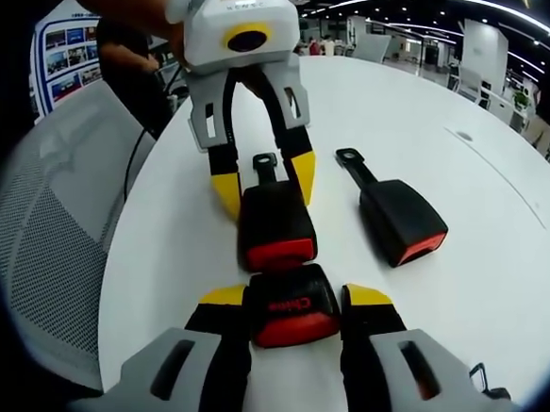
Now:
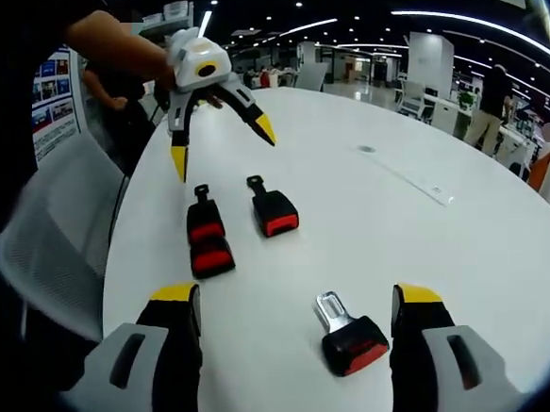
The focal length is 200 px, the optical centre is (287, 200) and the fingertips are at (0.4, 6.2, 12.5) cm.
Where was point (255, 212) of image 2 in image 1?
[363, 212]
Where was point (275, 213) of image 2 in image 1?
[417, 229]
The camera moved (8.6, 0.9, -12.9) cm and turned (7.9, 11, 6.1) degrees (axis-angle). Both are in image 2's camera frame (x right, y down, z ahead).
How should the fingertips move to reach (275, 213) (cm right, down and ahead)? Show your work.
In image 1: (417, 229)
Lens distortion: too large to triangulate
Depth ~ 25.9 cm
Right of the camera ~ -1.4 cm
Down from the camera ~ 1.7 cm
From the fingertips = (right, down, depth) - fingertips = (-1.4, 1.7, 25.9) - (0.4, 6.2, 12.5) = (-1.8, -4.5, 13.4) cm
Between the fingers? no
